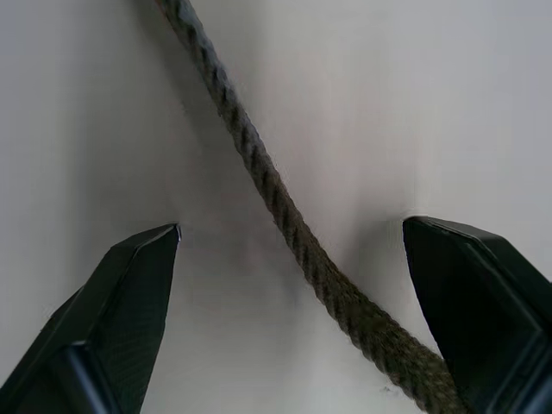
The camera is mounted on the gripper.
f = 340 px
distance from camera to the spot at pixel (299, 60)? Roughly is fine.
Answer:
100 mm
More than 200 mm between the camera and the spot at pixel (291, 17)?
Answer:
no
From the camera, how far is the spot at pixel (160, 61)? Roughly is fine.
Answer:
97 mm
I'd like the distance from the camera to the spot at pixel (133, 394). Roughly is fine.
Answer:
66 mm
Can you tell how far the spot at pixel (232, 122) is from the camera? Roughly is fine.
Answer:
100 mm
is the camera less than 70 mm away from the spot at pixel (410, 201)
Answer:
no
